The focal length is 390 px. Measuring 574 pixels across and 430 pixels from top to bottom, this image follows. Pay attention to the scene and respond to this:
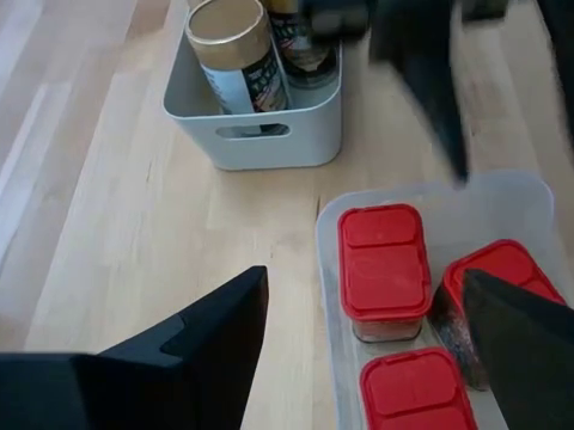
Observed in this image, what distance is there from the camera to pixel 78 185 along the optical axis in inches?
15.69

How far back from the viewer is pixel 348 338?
277 mm

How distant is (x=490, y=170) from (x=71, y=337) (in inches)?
14.64

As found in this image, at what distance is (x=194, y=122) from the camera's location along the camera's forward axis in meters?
0.297

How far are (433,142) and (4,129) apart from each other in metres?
0.464

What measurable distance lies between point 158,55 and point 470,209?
386 millimetres

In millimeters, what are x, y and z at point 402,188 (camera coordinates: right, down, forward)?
(98, -23, 322)

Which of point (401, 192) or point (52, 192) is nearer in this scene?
point (401, 192)

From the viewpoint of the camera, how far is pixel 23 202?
40.4 centimetres

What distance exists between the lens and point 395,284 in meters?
0.199

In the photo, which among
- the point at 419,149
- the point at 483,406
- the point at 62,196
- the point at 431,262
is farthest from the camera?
the point at 62,196

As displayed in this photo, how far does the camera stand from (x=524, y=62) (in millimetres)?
356

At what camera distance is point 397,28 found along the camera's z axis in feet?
0.509

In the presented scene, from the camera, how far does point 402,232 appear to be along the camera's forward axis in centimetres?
21.1

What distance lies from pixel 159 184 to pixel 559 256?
1.132 ft

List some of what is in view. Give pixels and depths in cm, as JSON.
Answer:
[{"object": "grey tray", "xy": [257, 136], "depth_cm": 31.0}]

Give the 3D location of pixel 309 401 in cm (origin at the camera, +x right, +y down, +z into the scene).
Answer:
(1.6, 12.9, 26.4)

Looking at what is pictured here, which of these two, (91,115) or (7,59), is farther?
(7,59)
